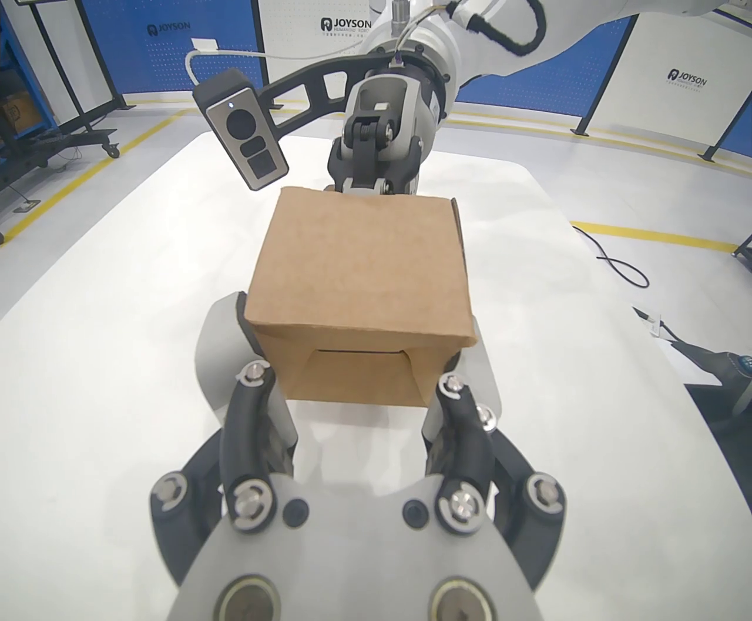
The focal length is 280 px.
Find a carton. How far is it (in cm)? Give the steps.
Position in the image: (358, 277)
Edges: (249, 289), (470, 305)
Size in the image = √((470 - 249)² + (305 - 289)²) = 222 px
Physical size ≈ 7.8 cm
Distance from the camera = focal length · physical size / size in the image = 280 · 7.8 / 222 = 9.8 cm
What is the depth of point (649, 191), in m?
1.815
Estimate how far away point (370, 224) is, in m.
0.121
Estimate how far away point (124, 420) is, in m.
0.175
